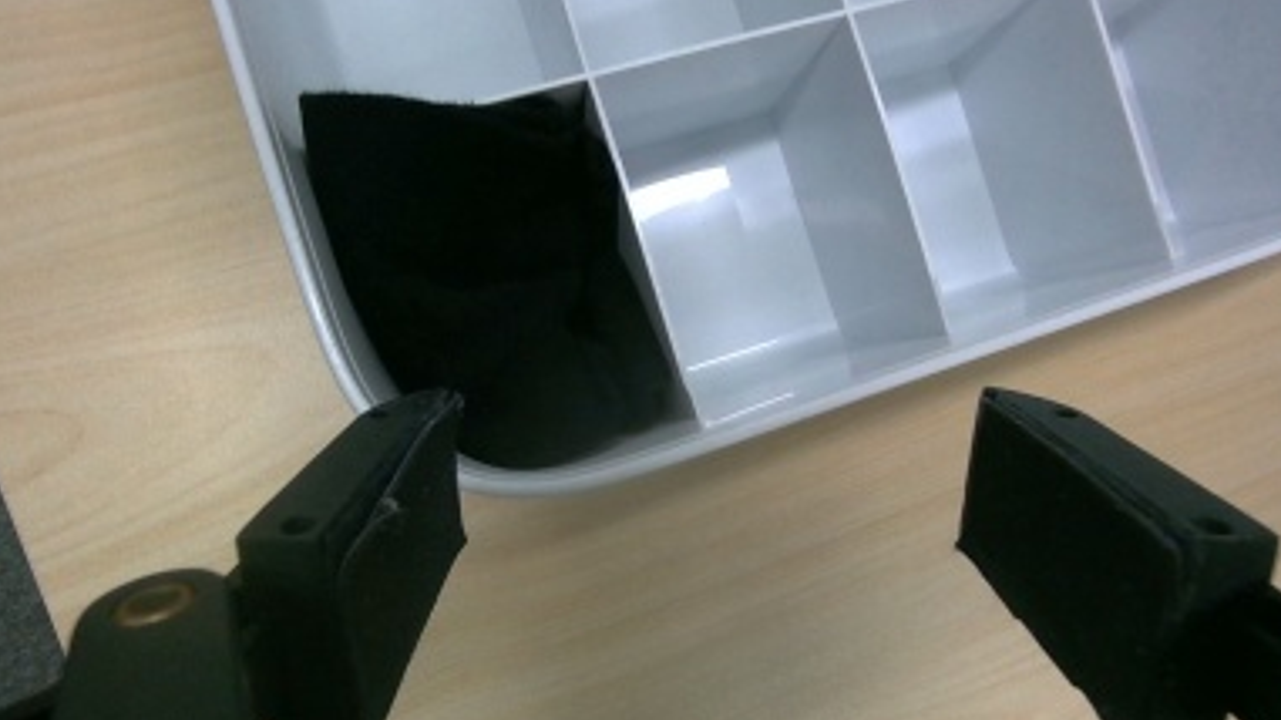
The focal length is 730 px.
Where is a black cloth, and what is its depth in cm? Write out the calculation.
Pixel: (469, 193)
Opposite edges: (354, 300), (617, 229)
Size in pixels = sqrt((617 - 354)^2 + (300 - 229)^2) = 272 px
True size ≈ 6.0 cm
Depth = focal length * true size / size in pixels = 730 * 6.0 / 272 = 16.1 cm
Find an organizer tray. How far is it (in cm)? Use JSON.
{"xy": [939, 166], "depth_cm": 22.6}
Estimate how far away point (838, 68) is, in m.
0.174
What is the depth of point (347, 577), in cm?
6.6
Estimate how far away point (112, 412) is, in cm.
18.5
